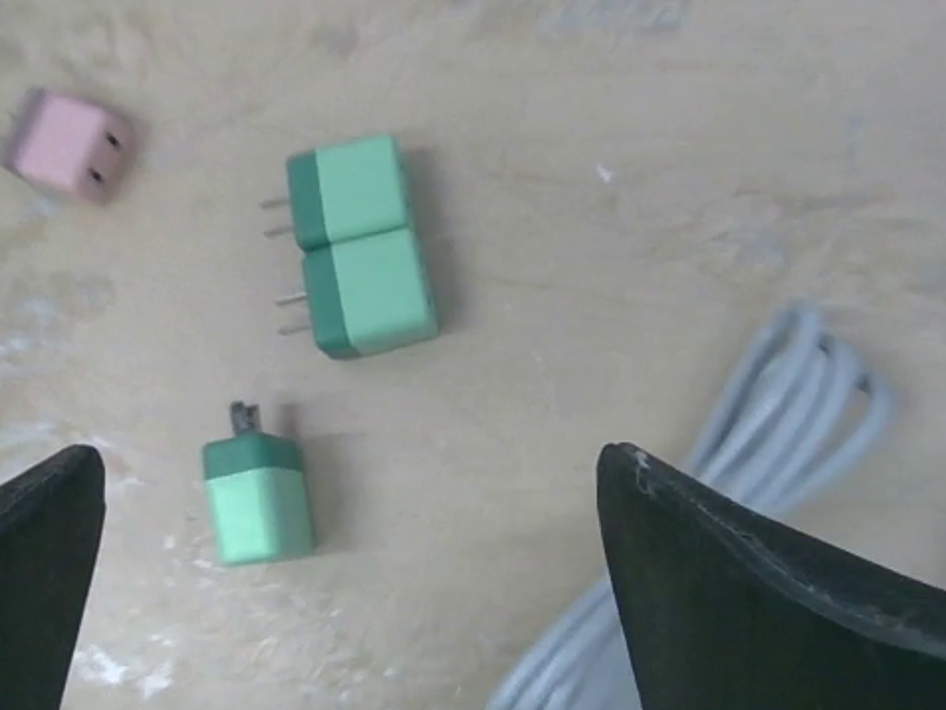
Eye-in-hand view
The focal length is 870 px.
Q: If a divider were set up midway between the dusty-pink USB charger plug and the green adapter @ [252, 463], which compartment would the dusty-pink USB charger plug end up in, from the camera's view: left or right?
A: left
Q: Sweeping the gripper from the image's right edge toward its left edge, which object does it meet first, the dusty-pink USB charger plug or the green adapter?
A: the green adapter
